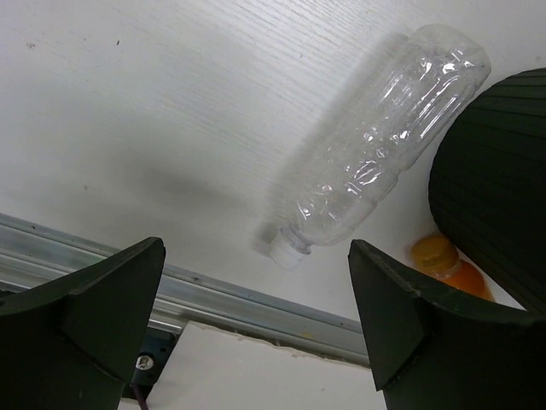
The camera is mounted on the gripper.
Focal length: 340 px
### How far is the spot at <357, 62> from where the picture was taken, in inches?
Around 10.3 in

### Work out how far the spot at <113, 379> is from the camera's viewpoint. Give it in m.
Around 0.102 m

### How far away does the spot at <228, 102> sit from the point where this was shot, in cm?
Around 26.0 cm

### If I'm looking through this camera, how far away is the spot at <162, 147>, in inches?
Around 10.5 in

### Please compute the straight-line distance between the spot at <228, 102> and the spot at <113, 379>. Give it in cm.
Around 20.8 cm

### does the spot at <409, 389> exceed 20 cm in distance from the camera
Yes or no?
No

